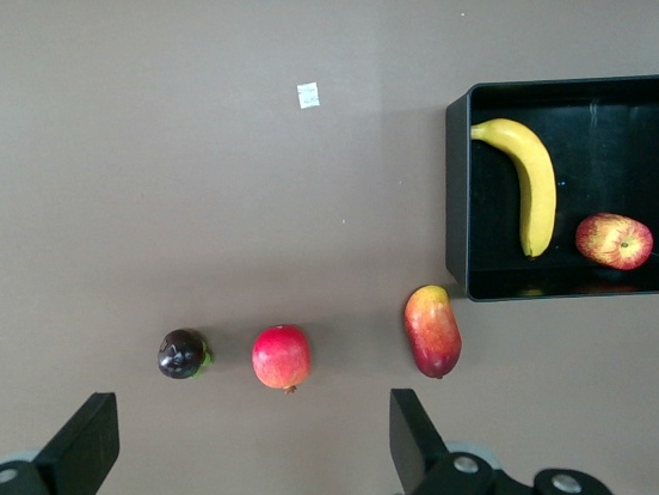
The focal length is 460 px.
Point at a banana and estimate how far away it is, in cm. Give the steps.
Position in the image: (509, 136)
Edges: (498, 118), (551, 236)
Span in pixels = √((551 − 498)² + (236 − 118)²) = 129 px
Real span ≈ 16.2 cm
Distance = focal length × real span ÷ span in pixels = 460 × 16.2 ÷ 129 = 57.8 cm
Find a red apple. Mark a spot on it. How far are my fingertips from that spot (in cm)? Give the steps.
Where the fingertips would meet: pixel (256, 401), depth ≈ 16.4 cm
Red apple: pixel (611, 239), depth ≈ 54.9 cm
Forward = object depth − fingertip depth = 54.9 − 16.4 = 38.5 cm
Right of the fingertips ≈ 40.1 cm
Down from the fingertips ≈ -4.6 cm
Total distance = √(forward² + right² + down²) = √(38.5² + 40.1² + (-4.6)²) = 55.8 cm
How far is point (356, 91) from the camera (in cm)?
58.6
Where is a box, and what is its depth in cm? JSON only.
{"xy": [598, 126], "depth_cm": 59.1}
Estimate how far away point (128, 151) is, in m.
0.60
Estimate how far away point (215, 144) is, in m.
0.60
